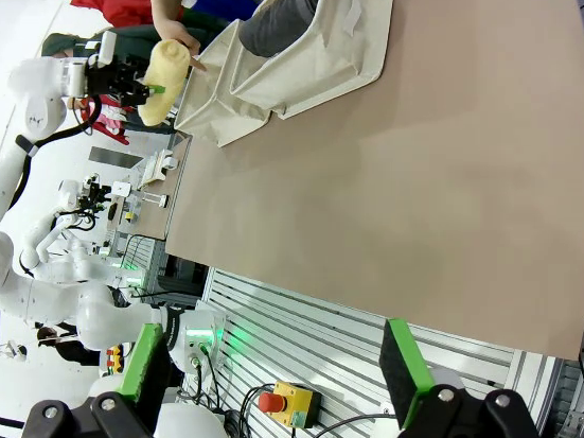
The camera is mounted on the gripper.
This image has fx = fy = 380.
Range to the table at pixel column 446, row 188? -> 0.394 m
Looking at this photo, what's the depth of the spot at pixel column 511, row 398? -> 0.090 m
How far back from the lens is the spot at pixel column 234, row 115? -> 0.788 m
